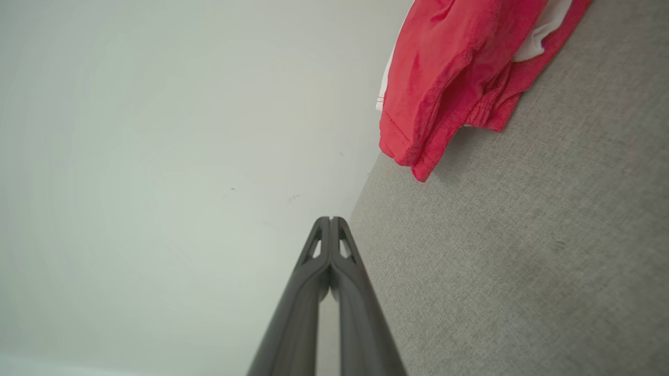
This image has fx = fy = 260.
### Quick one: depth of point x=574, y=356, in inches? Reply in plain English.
The z-distance from the camera to point x=574, y=356 is 4.3in.

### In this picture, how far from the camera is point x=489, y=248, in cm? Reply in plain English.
The camera is separated from point x=489, y=248 by 17.1cm.

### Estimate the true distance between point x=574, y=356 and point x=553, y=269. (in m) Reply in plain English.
Straight-line distance, point x=574, y=356 to point x=553, y=269: 0.040m.

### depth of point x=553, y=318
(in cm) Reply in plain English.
Seen from the camera, point x=553, y=318 lies at a depth of 12.2cm.

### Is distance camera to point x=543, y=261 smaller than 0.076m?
no

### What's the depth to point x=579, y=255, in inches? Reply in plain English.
The distance from the camera to point x=579, y=255 is 4.7in.

